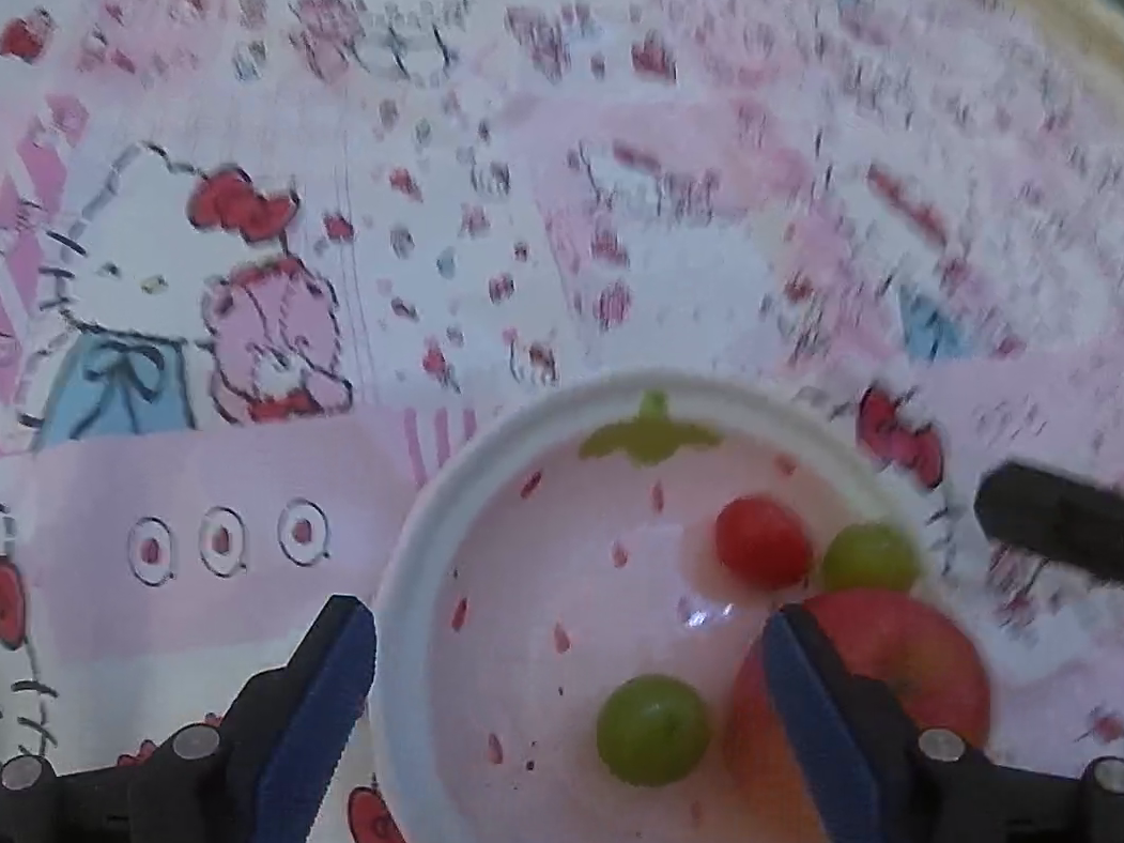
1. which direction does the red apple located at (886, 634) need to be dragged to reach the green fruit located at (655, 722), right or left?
left
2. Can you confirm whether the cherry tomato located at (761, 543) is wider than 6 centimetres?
no
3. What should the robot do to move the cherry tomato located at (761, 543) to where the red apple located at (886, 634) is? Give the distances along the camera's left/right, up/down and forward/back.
2.1 centimetres right, then 1.8 centimetres down, then 5.1 centimetres back
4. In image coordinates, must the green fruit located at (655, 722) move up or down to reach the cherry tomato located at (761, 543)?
up
